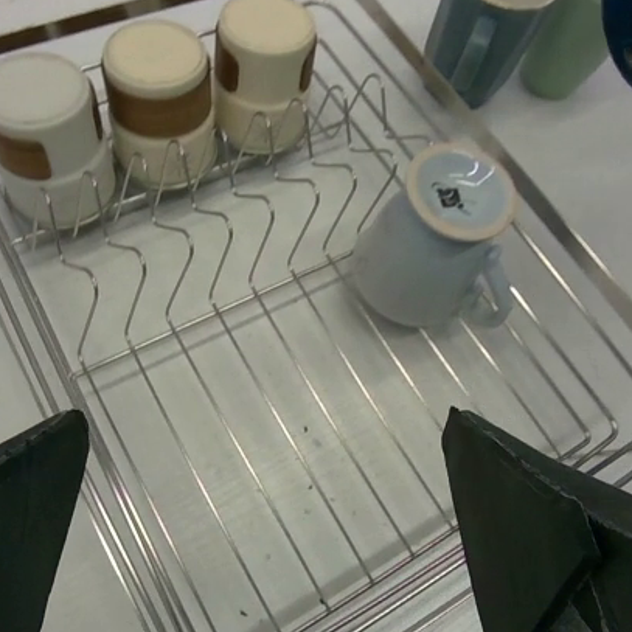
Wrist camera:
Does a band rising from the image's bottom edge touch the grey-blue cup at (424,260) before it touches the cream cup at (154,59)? Yes.
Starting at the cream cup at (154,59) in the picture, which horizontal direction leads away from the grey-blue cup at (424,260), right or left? Left.
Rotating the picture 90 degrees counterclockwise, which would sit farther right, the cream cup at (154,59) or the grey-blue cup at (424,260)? The grey-blue cup.
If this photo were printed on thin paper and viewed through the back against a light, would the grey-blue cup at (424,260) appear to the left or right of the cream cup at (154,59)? Left.
